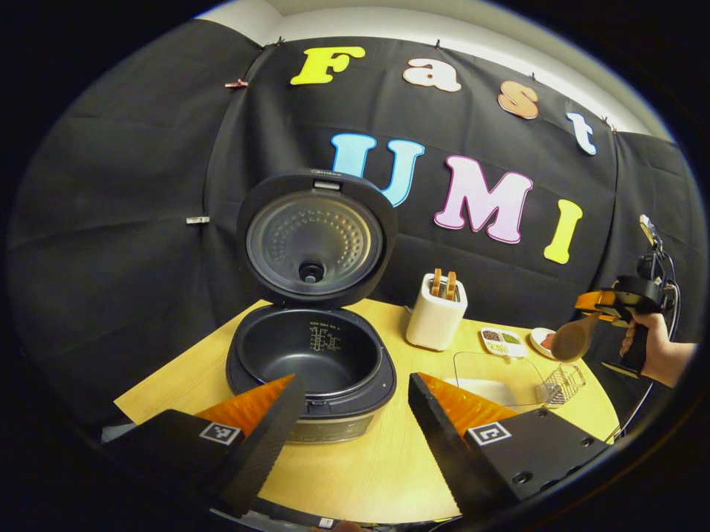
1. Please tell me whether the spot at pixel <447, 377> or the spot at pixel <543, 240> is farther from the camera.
the spot at pixel <543, 240>
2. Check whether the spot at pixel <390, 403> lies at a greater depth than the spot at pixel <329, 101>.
no
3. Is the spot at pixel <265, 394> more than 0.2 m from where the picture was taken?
no
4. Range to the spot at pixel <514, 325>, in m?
0.840 m
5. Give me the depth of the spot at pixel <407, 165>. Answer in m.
0.741 m
